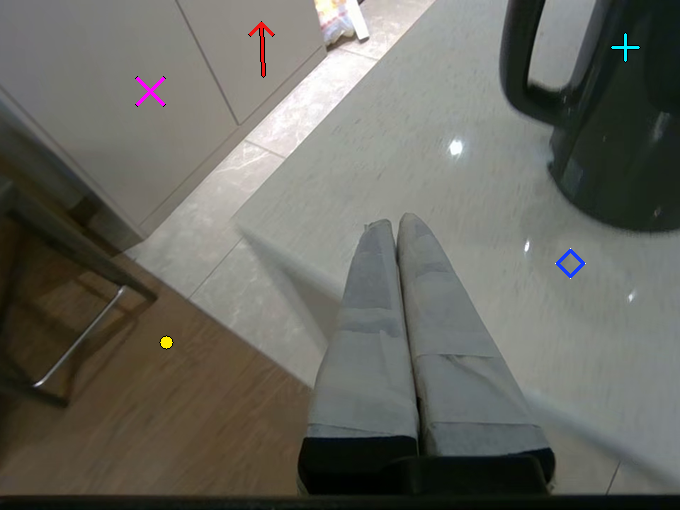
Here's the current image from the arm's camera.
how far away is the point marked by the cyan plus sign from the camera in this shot Roughly 0.28 m
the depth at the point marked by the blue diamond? Roughly 0.37 m
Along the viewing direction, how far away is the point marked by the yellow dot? Roughly 1.38 m
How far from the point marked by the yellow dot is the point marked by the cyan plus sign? Roughly 1.35 m
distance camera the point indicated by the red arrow Roughly 1.65 m
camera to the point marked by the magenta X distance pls Roughly 1.41 m
